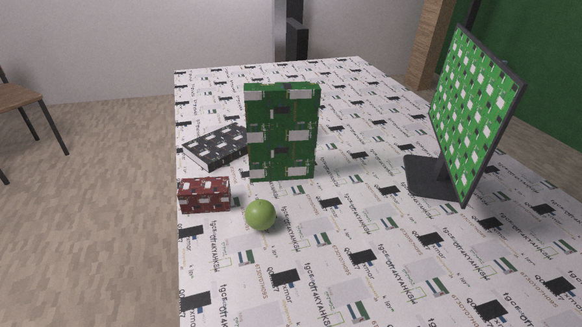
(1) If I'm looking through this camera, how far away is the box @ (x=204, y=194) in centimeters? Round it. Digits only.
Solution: 81
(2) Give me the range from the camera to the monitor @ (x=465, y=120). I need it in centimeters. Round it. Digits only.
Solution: 79
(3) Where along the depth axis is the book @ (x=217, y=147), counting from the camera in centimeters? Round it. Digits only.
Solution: 105
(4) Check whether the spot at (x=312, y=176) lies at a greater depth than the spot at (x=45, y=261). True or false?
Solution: false
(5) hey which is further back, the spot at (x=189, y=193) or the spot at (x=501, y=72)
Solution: spot at (x=189, y=193)
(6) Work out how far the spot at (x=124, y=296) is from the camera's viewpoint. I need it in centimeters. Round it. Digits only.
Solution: 136
